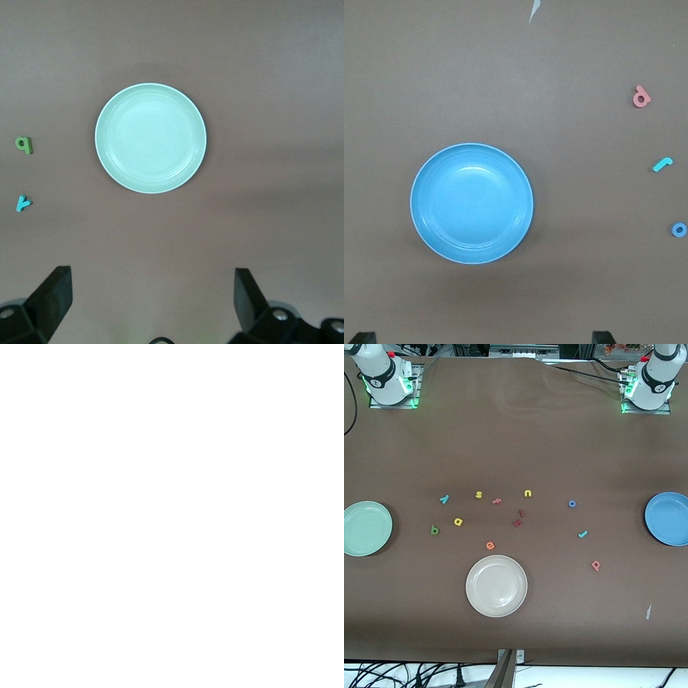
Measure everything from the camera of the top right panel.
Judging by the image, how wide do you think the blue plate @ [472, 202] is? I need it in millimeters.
Somewhere near 199 mm.
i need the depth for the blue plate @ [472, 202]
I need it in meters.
Maybe 0.606 m.
